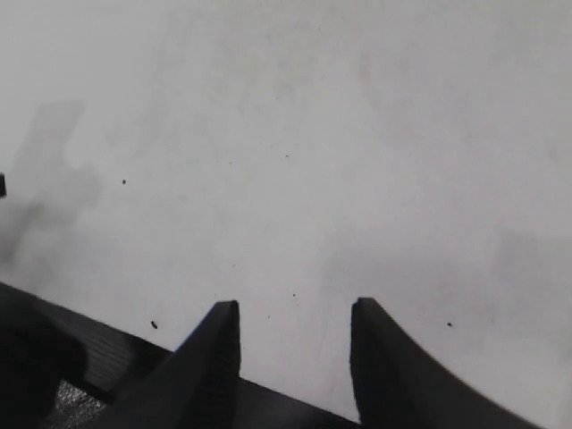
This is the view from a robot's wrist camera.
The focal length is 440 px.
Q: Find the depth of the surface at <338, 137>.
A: Around 34.1 centimeters.
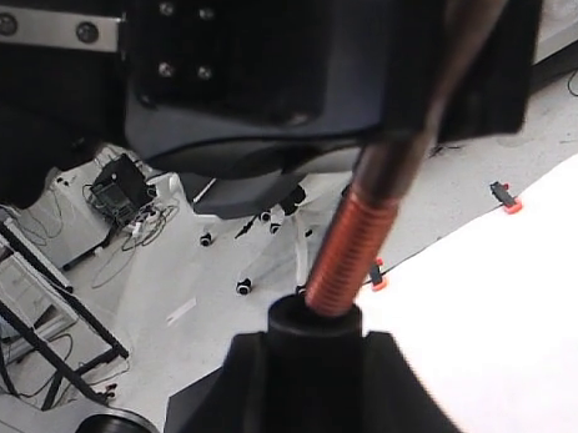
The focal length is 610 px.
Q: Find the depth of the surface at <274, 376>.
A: Around 10.7 centimeters.
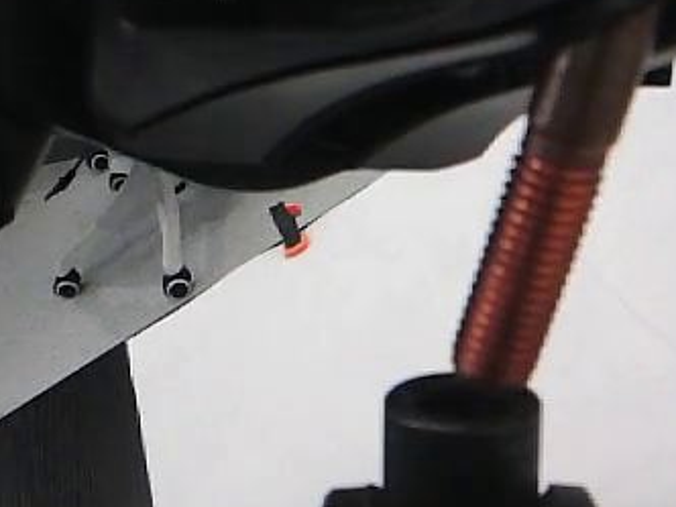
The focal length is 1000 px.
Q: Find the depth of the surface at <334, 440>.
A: Around 53.1 centimeters.
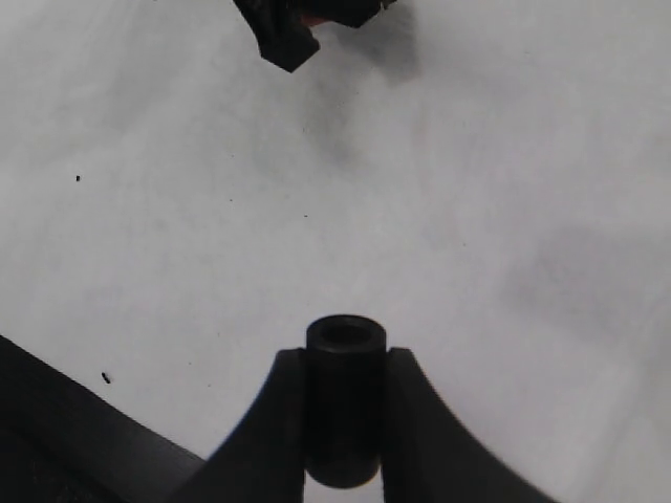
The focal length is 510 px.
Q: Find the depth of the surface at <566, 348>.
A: Around 29.1 centimeters.
